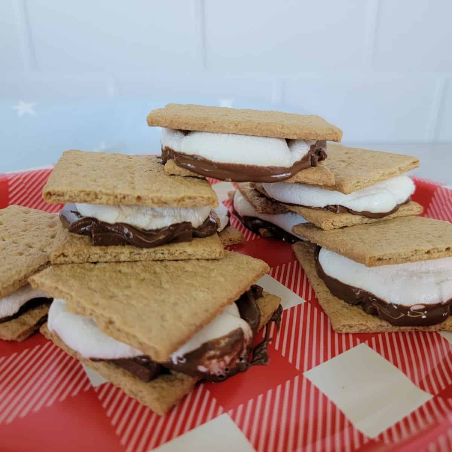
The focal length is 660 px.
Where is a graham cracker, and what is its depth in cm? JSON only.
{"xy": [152, 296], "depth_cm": 21.0}
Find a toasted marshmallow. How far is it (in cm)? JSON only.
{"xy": [236, 148], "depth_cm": 24.0}
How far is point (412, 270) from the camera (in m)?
0.237
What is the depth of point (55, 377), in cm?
21.6
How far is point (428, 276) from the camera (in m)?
0.235
